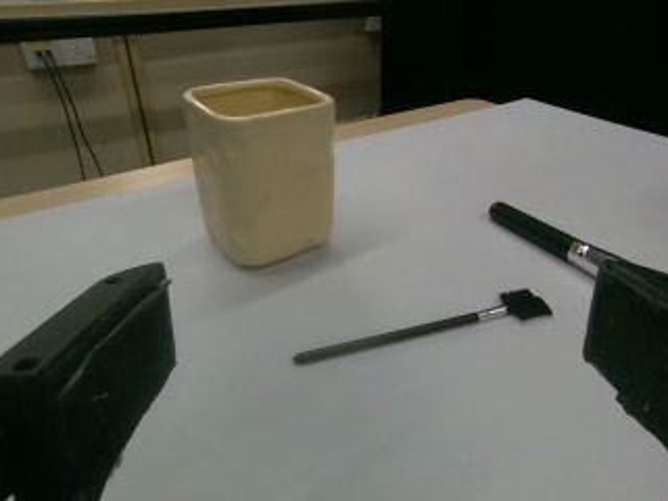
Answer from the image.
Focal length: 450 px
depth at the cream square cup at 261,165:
273 millimetres
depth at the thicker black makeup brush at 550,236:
335 millimetres
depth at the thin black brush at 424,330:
267 millimetres
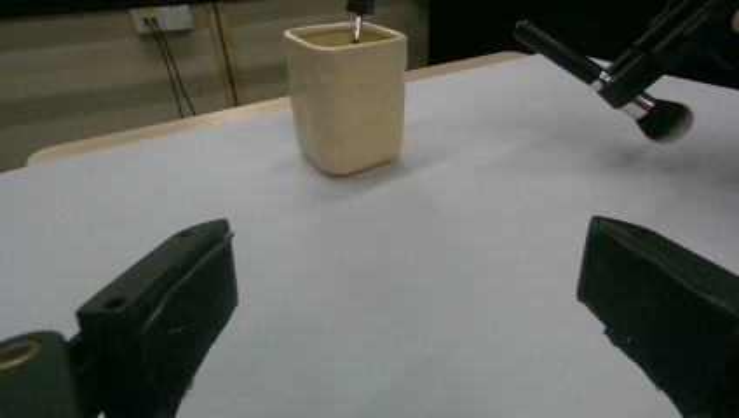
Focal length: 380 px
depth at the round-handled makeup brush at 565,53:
312 millimetres
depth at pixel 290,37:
292 millimetres
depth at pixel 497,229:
272 millimetres
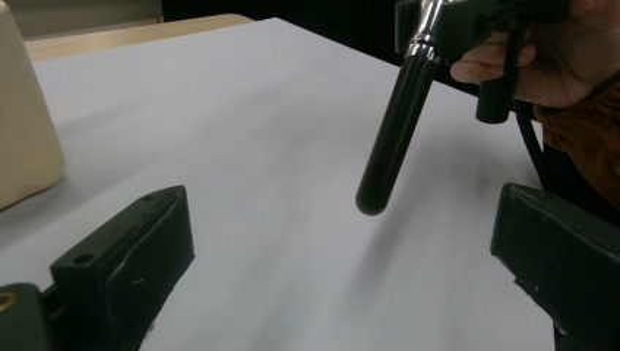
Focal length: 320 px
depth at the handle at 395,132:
151 millimetres
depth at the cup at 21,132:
171 millimetres
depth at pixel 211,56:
416 millimetres
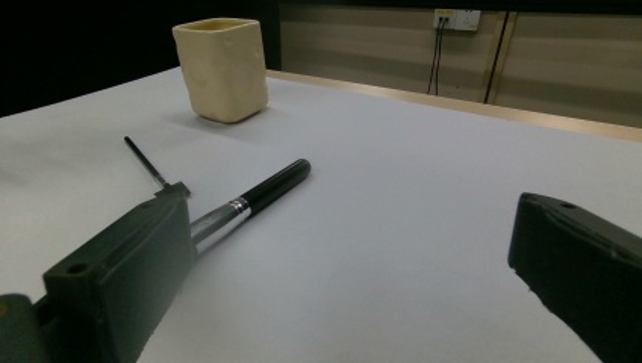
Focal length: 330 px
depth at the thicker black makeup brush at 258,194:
259 millimetres
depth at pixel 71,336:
56 millimetres
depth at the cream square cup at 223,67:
363 millimetres
